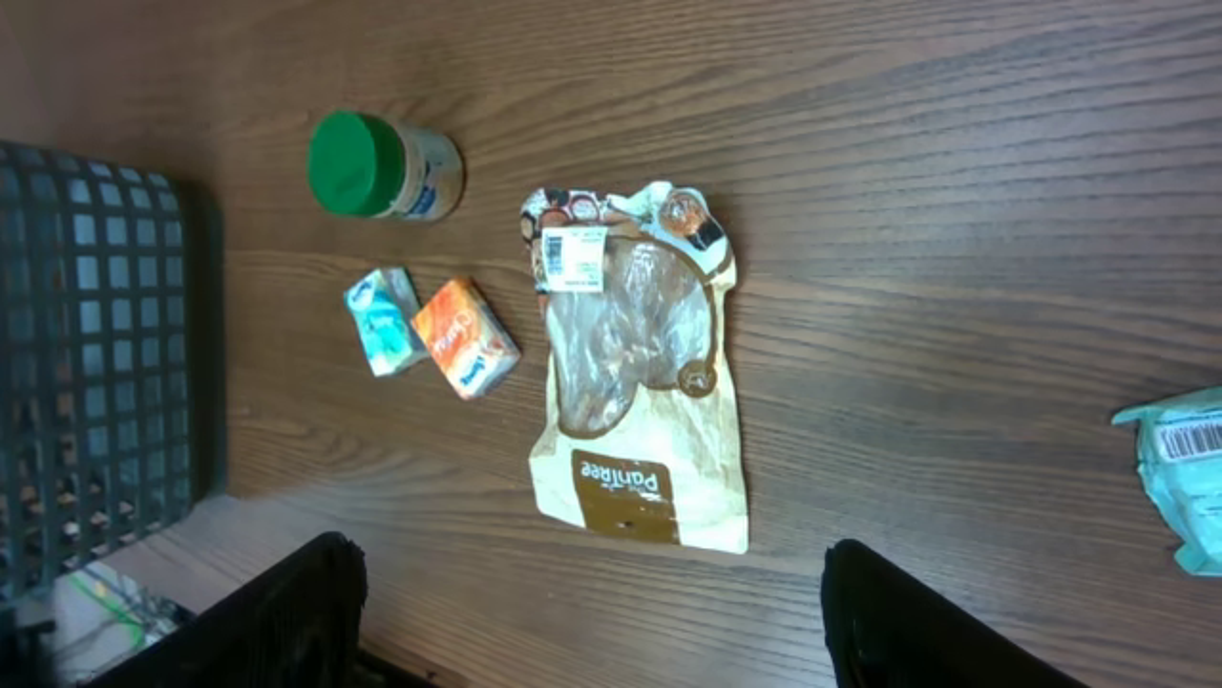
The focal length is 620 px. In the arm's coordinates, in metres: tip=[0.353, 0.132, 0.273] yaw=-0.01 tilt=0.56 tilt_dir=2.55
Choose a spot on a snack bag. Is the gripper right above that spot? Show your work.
Snack bag: pixel (634, 455)
Spot straight below the gripper: (842, 347)
Offset right in the picture ≈ -0.112 m
Offset up in the picture ≈ -0.071 m
Picture right, in the arm's axes = (cos(yaw), sin(yaw)) = (cos(-0.01), sin(-0.01)) = (1.000, -0.010)
Picture up, in the arm's axes = (-sin(yaw), cos(yaw)) = (0.010, 1.000)
Move = offset right × picture right + offset up × picture up = -0.112 × (1.000, -0.010) + (-0.071) × (0.010, 1.000) = (-0.113, -0.070) m
Target = tip + move = (0.353, 0.132) + (-0.113, -0.070) = (0.240, 0.062) m
Distance to move = √((-0.113)² + (-0.070)²) = 0.133 m
Lined up (within 0.02 m)? 0.133 ≥ 0.02, so no
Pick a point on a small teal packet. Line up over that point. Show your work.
Small teal packet: pixel (1180, 419)
Spot straight below the gripper: (842, 347)
Offset right in the picture ≈ 0.140 m
Offset up in the picture ≈ -0.018 m
Picture right, in the arm's axes = (cos(yaw), sin(yaw)) = (cos(-0.01), sin(-0.01)) = (1.000, -0.010)
Picture up, in the arm's axes = (-sin(yaw), cos(yaw)) = (0.010, 1.000)
Move = offset right × picture right + offset up × picture up = 0.140 × (1.000, -0.010) + (-0.018) × (0.010, 1.000) = (0.140, -0.019) m
Target = tip + move = (0.353, 0.132) + (0.140, -0.019) = (0.493, 0.113) m
Distance to move = √(0.140² + (-0.019)²) = 0.141 m
Already lined up (within 0.02 m)? 0.141 ≥ 0.02, so no
